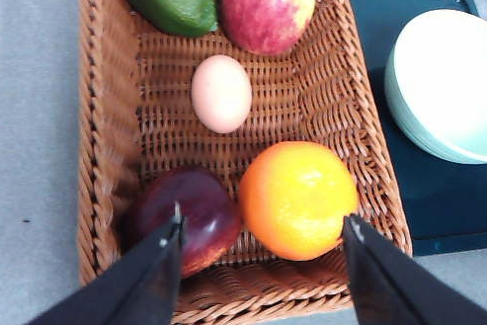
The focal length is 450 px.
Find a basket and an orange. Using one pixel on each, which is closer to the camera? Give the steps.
Basket: pixel (140, 128), depth ≈ 32.6 cm
Orange: pixel (296, 190), depth ≈ 27.6 cm
Comparison: 27.6 < 32.6
Closer: orange
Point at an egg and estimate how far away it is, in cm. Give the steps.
Location: (221, 87)
Opposite edges: (221, 55), (221, 132)
Size in the image = 132 - 55 = 77 px
Real size ≈ 5.7 cm
Distance = focal length · real size / size in the image = 450 · 5.7 / 77 = 33.3 cm
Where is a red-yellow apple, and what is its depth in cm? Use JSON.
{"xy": [268, 5], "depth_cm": 31.8}
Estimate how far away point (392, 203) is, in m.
0.299
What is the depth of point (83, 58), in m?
0.277
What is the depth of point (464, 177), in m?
0.403
